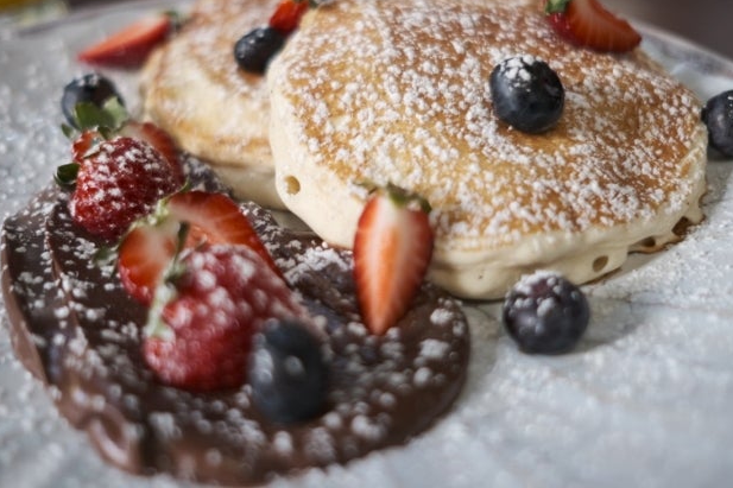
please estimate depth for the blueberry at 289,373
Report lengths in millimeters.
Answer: That's 230 mm.
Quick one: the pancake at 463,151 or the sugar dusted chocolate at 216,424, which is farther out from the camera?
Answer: The pancake is further.
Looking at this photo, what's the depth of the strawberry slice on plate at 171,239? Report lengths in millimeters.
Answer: About 265 mm.
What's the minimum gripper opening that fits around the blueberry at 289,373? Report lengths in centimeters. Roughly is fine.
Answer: About 2 cm.
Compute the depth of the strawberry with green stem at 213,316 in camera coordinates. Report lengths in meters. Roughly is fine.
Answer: Roughly 0.24 m.
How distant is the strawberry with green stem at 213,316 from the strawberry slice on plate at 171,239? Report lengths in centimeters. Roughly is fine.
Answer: Around 3 cm, point to point.
